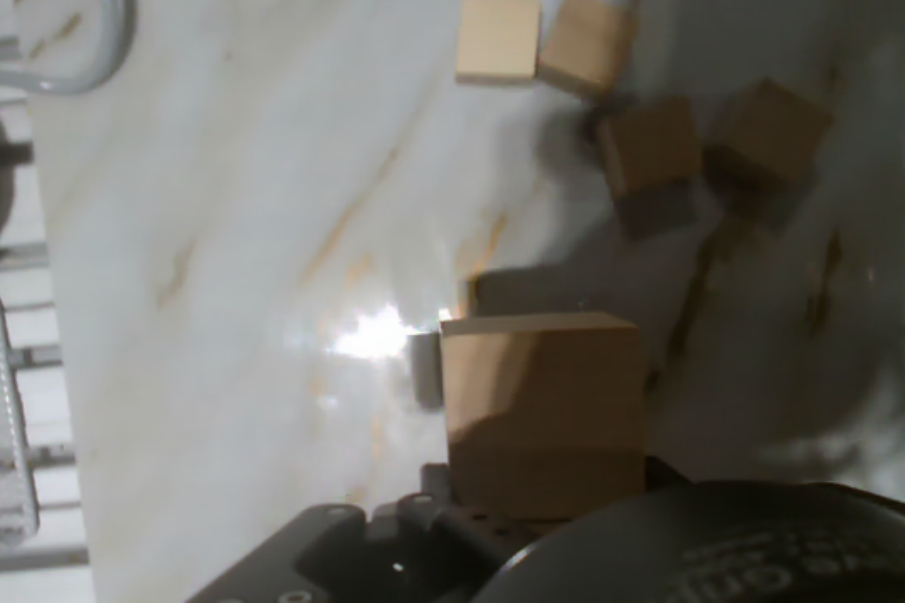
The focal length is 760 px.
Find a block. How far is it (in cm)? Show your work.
Position in the image: (545, 369)
Edge pixels: (446, 423), (642, 413)
Span in pixels = sqrt((642 - 446)**2 + (423 - 413)**2) = 196 px
True span ~ 4.8 cm
Depth = focal length * true span / span in pixels = 760 * 4.8 / 196 = 18.6 cm
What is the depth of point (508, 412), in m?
0.190
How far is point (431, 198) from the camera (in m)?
0.318
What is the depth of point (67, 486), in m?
0.335
